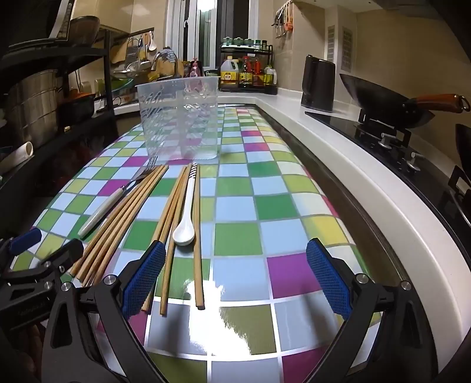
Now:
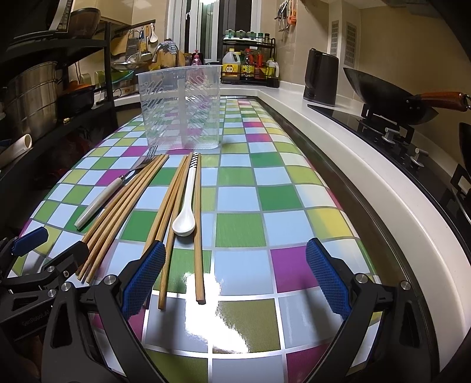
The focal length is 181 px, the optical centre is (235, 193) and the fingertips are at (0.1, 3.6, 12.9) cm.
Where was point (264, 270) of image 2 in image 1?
[261, 278]
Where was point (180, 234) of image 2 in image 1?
[180, 243]
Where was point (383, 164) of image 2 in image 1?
[379, 170]
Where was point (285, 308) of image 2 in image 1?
[283, 313]
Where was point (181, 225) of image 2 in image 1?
[181, 235]
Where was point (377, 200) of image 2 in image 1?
[373, 207]
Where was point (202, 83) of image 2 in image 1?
[200, 92]
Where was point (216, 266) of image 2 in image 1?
[215, 273]
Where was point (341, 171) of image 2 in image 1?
[337, 179]
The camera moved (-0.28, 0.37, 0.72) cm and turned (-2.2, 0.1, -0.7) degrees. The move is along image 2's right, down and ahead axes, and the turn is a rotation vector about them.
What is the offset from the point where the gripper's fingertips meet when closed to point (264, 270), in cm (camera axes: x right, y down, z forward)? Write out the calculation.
In image 1: (261, 278)
Lens distortion: small
Corrected for the turn = (261, 278) rotated by (2.2, -0.1, 0.7) degrees = (259, 270)
Parallax in x = 259 − 264 = -5 px, too small to triangulate
Depth by eye ≈ 14.3 cm
Right of the camera ≈ 2.5 cm
Down from the camera ≈ 6.6 cm
Offset = (right, down, depth) − fingertips = (2.5, 6.6, 14.3) − (0.1, 3.6, 12.9) = (2.4, 3.0, 1.4) cm
Between the fingers? no
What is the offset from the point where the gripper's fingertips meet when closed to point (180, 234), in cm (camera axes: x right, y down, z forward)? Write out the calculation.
In image 1: (180, 243)
Lens distortion: small
Corrected for the turn = (180, 243) rotated by (2.2, -0.1, 0.7) degrees = (180, 235)
Parallax in y = 235 − 234 = 1 px, too small to triangulate
Depth by eye ≈ 15.6 cm
Right of the camera ≈ -4.9 cm
Down from the camera ≈ 3.7 cm
Offset = (right, down, depth) − fingertips = (-4.9, 3.7, 15.6) − (0.1, 3.6, 12.9) = (-5.0, 0.1, 2.7) cm
Between the fingers? no
